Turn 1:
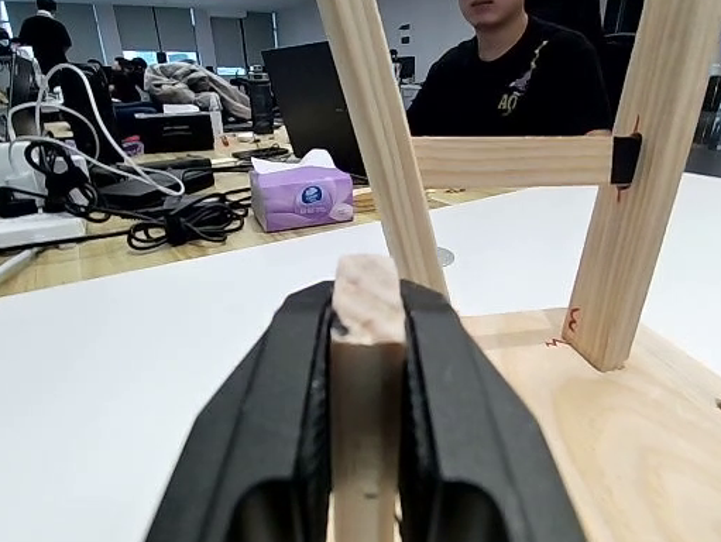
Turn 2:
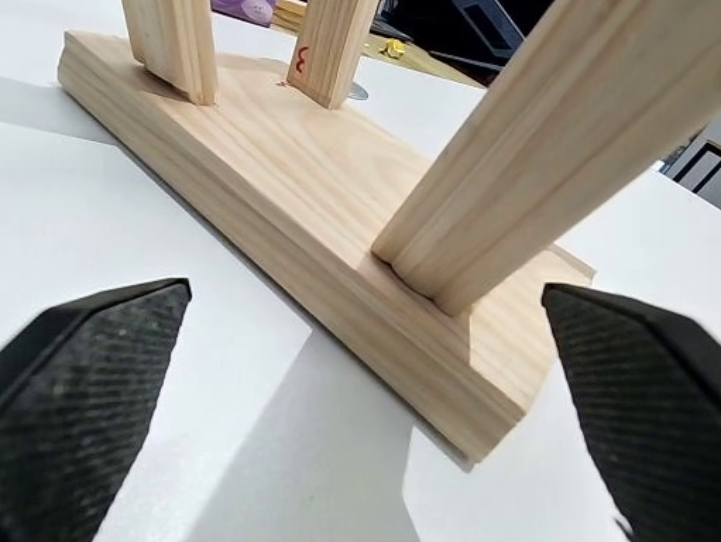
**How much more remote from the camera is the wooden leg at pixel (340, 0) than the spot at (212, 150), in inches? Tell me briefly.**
Around 2.8 inches deeper.

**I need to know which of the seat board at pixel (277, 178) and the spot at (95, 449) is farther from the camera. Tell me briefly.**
I think the seat board at pixel (277, 178).

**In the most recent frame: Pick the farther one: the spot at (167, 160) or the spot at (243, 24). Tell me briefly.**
Farther: the spot at (243, 24)

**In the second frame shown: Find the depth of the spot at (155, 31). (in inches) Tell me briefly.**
Maybe 7.2 inches.

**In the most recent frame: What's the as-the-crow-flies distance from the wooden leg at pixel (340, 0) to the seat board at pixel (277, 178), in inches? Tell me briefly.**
Around 5.2 inches.

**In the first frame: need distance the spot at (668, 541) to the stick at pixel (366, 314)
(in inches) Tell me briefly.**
Just about 5.8 inches.

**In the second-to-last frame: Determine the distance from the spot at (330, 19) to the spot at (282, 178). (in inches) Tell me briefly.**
Somewhere around 15.3 inches.

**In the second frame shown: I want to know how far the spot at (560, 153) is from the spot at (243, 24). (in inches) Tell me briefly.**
My estimate is 15.7 inches.

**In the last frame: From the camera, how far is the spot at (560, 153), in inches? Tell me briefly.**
It's roughly 4.1 inches from the lens.

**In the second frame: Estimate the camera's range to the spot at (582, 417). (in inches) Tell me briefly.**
Looks like 3.3 inches.

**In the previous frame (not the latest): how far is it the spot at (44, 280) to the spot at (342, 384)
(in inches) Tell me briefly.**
approx 17.6 inches

